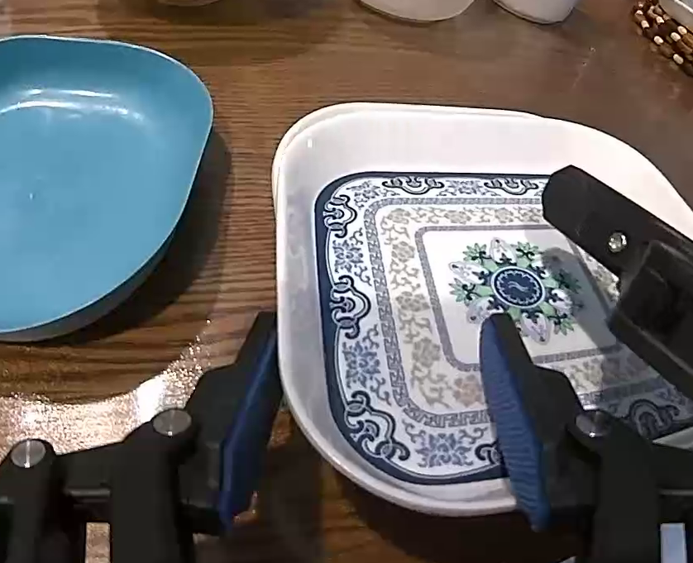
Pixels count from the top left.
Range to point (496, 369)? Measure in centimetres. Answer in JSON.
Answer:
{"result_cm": 10.6}
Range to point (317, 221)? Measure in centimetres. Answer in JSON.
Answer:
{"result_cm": 15.6}
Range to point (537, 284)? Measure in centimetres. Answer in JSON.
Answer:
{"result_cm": 15.0}
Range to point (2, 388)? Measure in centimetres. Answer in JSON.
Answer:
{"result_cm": 12.1}
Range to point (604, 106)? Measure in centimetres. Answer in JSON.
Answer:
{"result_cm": 26.1}
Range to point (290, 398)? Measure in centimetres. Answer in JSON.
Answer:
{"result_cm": 10.8}
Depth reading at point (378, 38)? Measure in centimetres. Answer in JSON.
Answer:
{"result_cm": 24.9}
